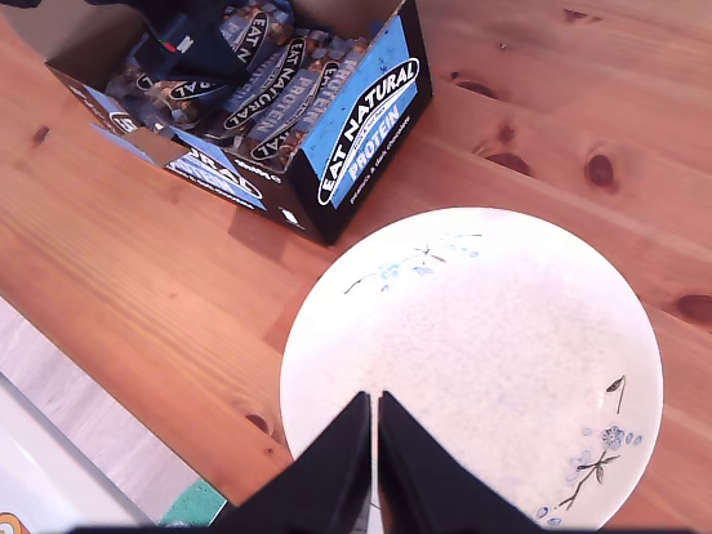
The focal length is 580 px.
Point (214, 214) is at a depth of 17.5in.
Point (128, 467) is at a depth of 14.4in.
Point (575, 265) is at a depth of 12.5in.
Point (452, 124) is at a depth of 16.7in.
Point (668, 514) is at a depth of 11.0in.
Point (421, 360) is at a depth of 13.3in.
